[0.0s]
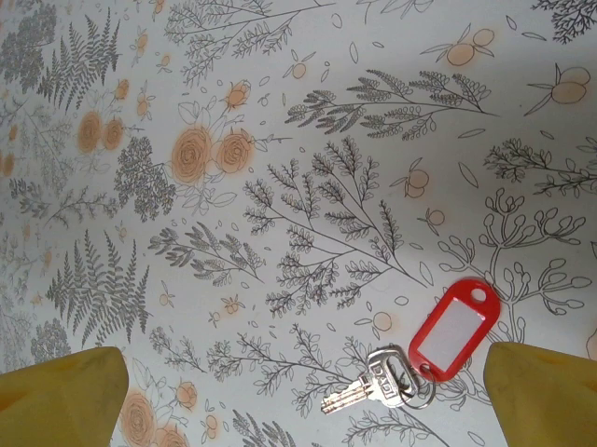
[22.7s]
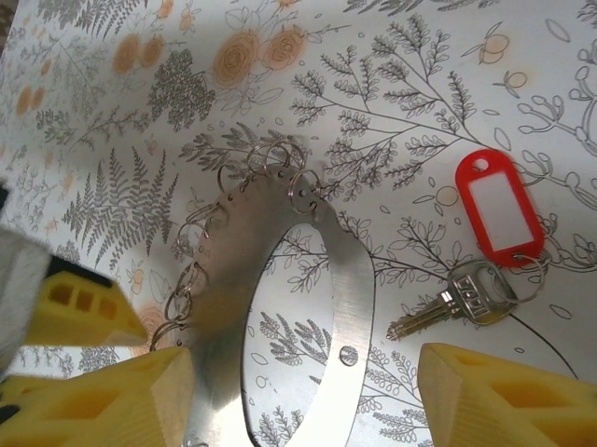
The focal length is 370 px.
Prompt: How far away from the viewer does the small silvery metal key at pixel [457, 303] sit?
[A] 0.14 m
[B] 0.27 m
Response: A

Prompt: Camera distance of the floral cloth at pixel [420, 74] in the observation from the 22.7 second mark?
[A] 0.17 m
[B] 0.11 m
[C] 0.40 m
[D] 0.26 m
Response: A

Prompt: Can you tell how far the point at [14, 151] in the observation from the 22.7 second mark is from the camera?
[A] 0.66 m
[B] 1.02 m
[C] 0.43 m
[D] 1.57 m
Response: C

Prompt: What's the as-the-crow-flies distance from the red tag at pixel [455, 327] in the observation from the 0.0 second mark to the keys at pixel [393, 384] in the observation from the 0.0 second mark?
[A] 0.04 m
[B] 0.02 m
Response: A

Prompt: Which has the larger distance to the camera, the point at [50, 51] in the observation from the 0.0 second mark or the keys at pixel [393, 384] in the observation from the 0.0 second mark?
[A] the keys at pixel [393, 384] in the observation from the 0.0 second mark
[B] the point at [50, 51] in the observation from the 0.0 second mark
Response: B

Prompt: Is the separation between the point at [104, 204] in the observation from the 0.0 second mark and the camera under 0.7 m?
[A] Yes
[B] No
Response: A

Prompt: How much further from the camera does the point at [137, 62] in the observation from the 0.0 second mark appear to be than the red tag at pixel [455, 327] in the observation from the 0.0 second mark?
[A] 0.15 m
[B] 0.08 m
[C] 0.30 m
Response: A

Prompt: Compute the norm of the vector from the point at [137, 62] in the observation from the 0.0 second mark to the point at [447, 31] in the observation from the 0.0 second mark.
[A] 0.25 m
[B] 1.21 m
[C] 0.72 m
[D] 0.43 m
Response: A

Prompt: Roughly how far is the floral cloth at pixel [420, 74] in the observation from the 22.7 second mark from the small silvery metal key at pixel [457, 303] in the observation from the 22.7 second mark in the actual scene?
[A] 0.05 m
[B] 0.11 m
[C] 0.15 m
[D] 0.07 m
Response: B

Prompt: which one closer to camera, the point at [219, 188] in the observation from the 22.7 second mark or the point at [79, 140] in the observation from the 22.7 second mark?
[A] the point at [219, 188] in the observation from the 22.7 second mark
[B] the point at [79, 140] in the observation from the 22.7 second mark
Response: A

